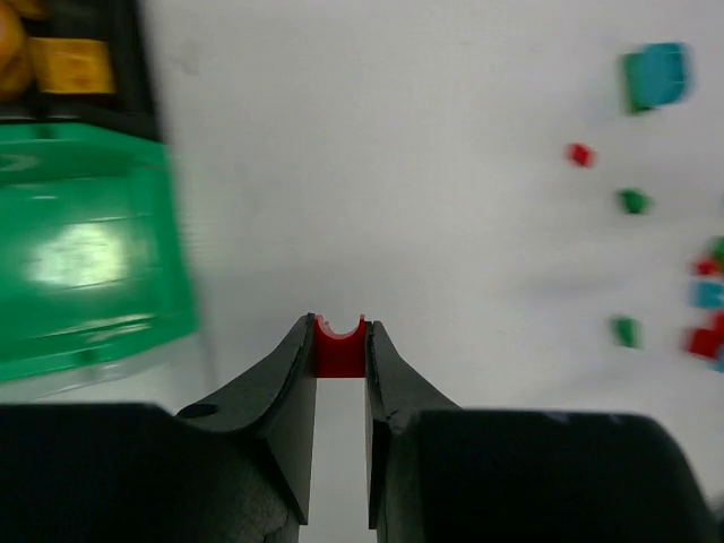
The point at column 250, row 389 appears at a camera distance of 0.086 meters.
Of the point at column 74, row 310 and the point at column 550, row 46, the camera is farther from the point at column 550, row 46.
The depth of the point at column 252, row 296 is 0.328 meters.
